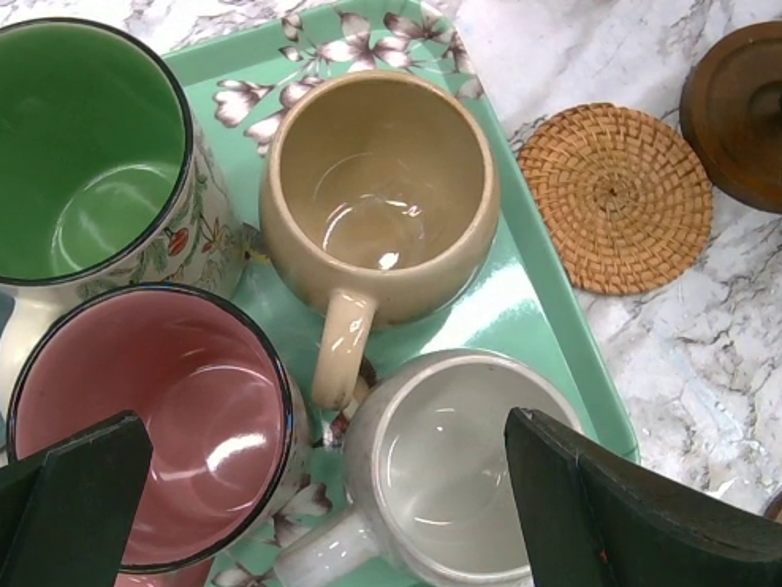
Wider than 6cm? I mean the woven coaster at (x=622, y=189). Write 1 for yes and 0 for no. 1
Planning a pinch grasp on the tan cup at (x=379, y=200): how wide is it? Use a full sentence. The real width of the tan cup at (x=379, y=200) is roughly 9.1cm.
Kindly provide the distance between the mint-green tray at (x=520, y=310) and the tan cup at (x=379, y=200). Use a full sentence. distance from the mint-green tray at (x=520, y=310) to the tan cup at (x=379, y=200) is roughly 9.0cm
